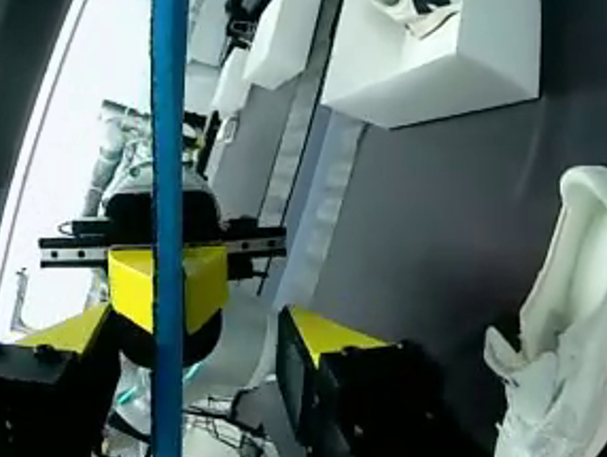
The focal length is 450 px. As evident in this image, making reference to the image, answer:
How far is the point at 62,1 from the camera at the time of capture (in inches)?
148.59

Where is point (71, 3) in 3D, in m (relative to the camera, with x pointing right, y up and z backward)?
(-2.404, 2.356, -3.797)

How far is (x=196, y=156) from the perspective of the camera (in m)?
3.731

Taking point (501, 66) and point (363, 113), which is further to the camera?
point (363, 113)

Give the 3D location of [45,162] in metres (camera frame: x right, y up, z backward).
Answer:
(-2.658, 0.622, -4.035)

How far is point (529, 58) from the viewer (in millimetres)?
455

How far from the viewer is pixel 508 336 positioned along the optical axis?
17.53 inches

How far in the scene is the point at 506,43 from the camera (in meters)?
0.438

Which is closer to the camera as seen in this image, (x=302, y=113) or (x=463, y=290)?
(x=463, y=290)

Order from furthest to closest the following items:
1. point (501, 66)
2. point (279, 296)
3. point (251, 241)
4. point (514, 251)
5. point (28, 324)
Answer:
1. point (28, 324)
2. point (279, 296)
3. point (514, 251)
4. point (501, 66)
5. point (251, 241)

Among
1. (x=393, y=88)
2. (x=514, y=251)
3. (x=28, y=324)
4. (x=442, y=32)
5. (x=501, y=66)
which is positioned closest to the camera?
(x=501, y=66)

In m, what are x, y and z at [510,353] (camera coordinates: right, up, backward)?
(0.144, -0.089, -0.275)

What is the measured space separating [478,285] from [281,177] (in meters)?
0.946

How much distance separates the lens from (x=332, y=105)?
2.448 ft

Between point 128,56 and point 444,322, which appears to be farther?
point 128,56

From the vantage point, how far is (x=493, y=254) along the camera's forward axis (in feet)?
1.639

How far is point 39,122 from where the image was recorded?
3939mm

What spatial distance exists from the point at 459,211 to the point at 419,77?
18.5 cm

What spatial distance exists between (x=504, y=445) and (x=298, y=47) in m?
1.364

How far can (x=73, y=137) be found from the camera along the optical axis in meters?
4.062

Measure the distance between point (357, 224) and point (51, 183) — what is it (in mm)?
4217

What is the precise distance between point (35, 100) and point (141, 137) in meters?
3.311

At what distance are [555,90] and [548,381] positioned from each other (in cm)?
33.2
